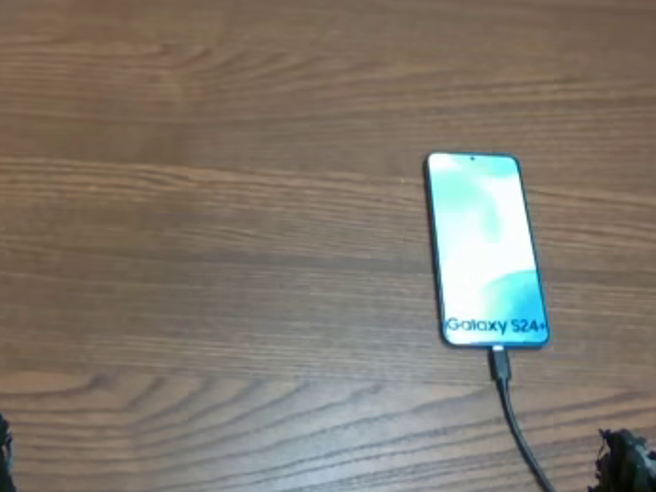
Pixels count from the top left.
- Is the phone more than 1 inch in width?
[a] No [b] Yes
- b
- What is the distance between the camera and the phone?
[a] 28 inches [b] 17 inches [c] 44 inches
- b
